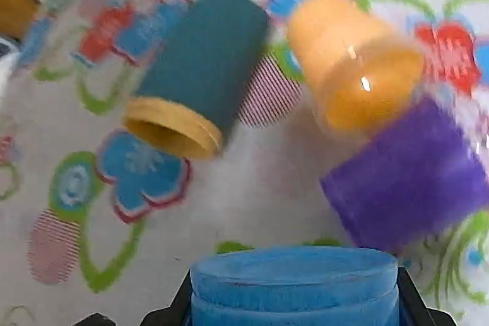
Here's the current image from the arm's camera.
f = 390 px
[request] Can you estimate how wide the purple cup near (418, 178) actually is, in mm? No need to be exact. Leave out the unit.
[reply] 69
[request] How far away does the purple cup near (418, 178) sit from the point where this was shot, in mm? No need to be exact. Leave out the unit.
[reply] 170
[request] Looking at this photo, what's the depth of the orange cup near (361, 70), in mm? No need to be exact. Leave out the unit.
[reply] 184
